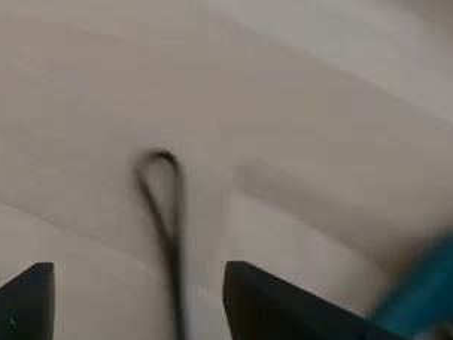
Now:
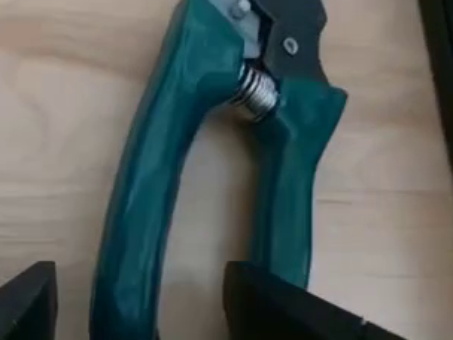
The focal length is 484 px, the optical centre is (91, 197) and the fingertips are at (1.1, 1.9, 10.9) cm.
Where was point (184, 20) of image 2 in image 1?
[448, 247]
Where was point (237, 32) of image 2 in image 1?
out of view
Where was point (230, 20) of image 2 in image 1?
out of view
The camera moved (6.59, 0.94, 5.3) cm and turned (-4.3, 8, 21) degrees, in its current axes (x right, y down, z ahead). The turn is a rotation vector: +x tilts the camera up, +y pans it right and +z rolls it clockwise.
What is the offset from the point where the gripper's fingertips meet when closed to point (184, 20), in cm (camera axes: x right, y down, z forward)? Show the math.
Same point in image 1: (448, 247)
Lens distortion: small
Corrected for the turn = (448, 247) rotated by (4.3, -8, -21) degrees = (344, 100)
Shift in x = 344 − 184 = 160 px
Pixels from centre = 344 − 91 = 253 px
Depth = (focal length × move right − pixels from centre × move ahead) ÷ shift = (484 × 6.59 − 253 × 5.3) ÷ 160 = (3189.56 − 1340.9) ÷ 160 = 1848.66 ÷ 160 = 11.6 cm
Right of the camera = (x − centre x) × depth ÷ focal length = (184 − 91) × 11.6 ÷ 484 = 2.2 cm
Down from the camera = (y − centre y) × depth ÷ focal length = (20 − 197) × 11.6 ÷ 484 = -4.2 cm
Offset = (right, down, depth) − fingertips = (2.2, -4.2, 11.6) − (1.1, 1.9, 10.9) = (1.1, -6.1, 0.7) cm
Would the fingertips close on that exact spot? no
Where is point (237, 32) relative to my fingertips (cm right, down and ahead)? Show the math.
Same point in image 1: out of view, so can't triangulate
Estimated depth ≈ 11.5 cm
Right of the camera = (x − centre x) × depth ÷ focal length = (237 − 91) × 11.5 ÷ 484 = 3.5 cm
Down from the camera = (y − centre y) × depth ÷ focal length = (32 − 197) × 11.5 ÷ 484 = -3.9 cm
Offset = (right, down, depth) − fingertips = (3.5, -3.9, 11.5) − (1.1, 1.9, 10.9) = (2.4, -5.8, 0.6) cm
Would the fingertips close on that exact spot? no
